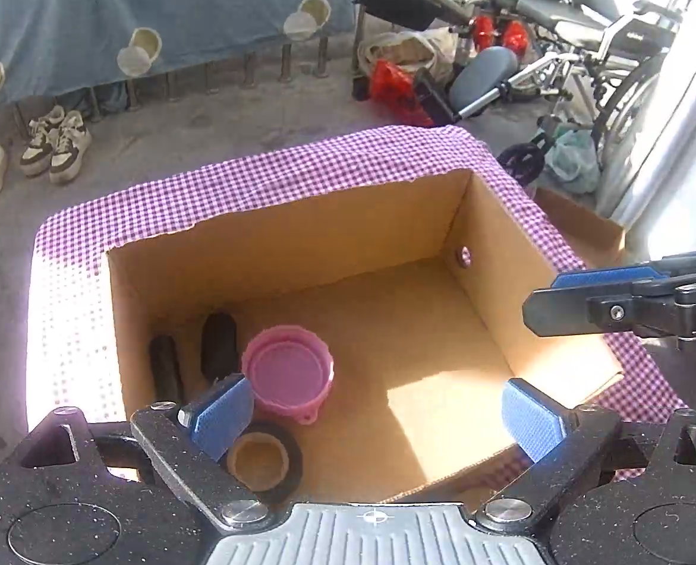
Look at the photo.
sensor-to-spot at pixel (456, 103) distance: 997 mm.
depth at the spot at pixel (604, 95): 1027 mm.
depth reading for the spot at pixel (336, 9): 1309 mm.
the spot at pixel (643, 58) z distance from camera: 951 mm.
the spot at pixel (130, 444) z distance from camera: 84 mm.
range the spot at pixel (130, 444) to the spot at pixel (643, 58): 1415 mm.
